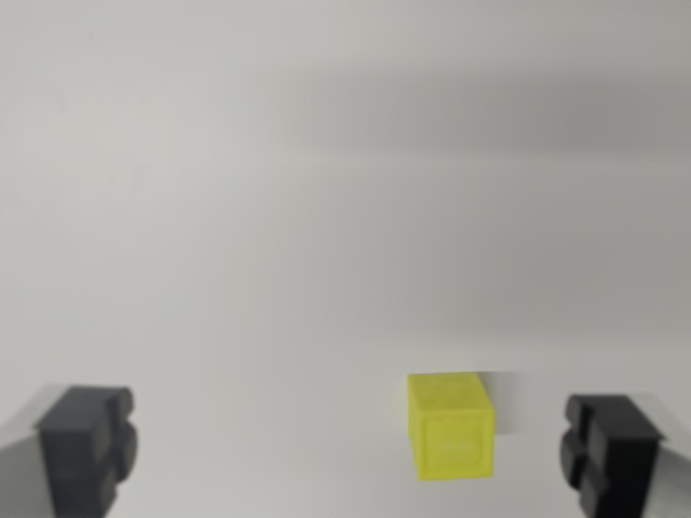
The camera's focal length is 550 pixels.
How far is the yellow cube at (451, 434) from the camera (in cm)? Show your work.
True size: about 7.6 cm
Opposite edges: (447, 372), (455, 478)
Size in pixels = sqrt((455 - 447)^2 + (478 - 372)^2) = 106 px
Depth = focal length * true size / size in pixels = 550 * 7.6 / 106 = 39.4 cm
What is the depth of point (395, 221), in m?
0.395
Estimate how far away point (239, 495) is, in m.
0.456
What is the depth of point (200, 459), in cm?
44.5
